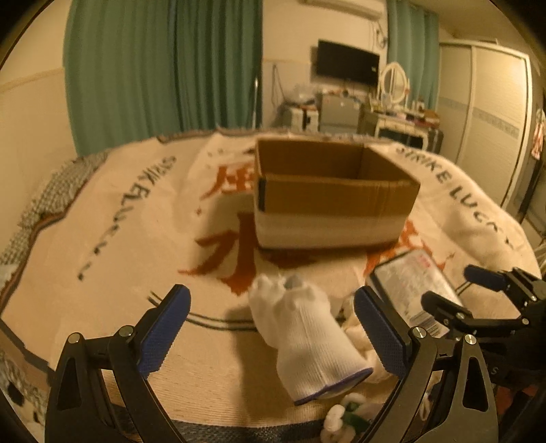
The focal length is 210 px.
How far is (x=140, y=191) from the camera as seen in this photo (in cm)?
36.7

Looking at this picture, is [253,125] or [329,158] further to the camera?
[253,125]

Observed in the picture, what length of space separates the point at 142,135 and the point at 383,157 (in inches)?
61.99

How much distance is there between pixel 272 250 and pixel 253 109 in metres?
2.14

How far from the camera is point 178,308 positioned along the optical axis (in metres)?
0.09

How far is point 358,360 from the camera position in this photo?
0.358 ft

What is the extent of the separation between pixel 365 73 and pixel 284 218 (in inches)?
94.42

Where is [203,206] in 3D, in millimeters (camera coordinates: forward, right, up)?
(364, -119, 41)

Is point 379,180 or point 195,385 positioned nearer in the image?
point 195,385

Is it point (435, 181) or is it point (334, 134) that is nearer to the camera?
point (435, 181)

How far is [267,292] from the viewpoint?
17.1cm

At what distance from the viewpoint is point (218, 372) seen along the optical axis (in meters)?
0.15

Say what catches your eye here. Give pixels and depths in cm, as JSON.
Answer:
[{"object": "dark blue cuff", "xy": [334, 390], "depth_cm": 10.5}]

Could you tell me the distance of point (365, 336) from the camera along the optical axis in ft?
0.48

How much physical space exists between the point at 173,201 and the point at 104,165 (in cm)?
23.3

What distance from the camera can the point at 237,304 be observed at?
22.3cm

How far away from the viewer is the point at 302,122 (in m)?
1.68

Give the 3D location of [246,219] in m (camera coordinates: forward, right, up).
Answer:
(0.339, -0.039, 0.016)
